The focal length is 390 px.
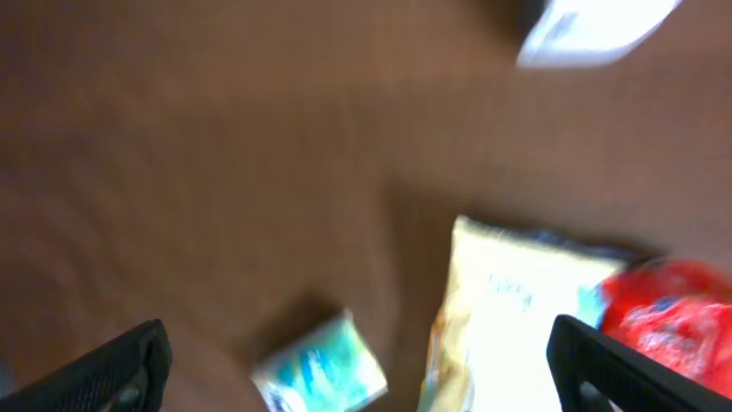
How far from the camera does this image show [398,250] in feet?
0.905

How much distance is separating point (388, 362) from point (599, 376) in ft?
0.708

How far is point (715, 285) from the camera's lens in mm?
260

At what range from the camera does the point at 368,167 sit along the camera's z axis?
0.902ft

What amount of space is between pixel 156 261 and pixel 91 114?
0.109m

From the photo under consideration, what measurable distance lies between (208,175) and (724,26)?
0.410 metres

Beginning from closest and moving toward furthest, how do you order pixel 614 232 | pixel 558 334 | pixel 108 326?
1. pixel 558 334
2. pixel 108 326
3. pixel 614 232

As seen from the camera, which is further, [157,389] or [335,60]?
[335,60]

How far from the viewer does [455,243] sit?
23.1cm

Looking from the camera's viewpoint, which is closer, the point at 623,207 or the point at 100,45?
the point at 100,45

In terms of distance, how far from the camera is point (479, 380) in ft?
0.794

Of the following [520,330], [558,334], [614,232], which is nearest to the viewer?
[558,334]

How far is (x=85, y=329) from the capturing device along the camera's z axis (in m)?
0.255

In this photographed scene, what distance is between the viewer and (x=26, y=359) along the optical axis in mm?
251

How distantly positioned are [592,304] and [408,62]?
0.202 meters

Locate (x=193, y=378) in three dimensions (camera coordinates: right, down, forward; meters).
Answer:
(-0.117, 0.117, 0.261)

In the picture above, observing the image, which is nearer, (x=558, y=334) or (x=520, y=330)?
(x=558, y=334)

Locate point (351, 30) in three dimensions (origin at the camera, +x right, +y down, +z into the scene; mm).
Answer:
(-10, -126, 275)

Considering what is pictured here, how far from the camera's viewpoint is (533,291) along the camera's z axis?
0.233 metres

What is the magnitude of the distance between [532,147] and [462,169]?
0.057m

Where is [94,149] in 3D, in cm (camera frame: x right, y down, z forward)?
(-18.4, -3.8, 25.8)

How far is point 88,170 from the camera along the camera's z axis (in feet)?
0.843

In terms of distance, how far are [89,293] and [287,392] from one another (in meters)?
0.149
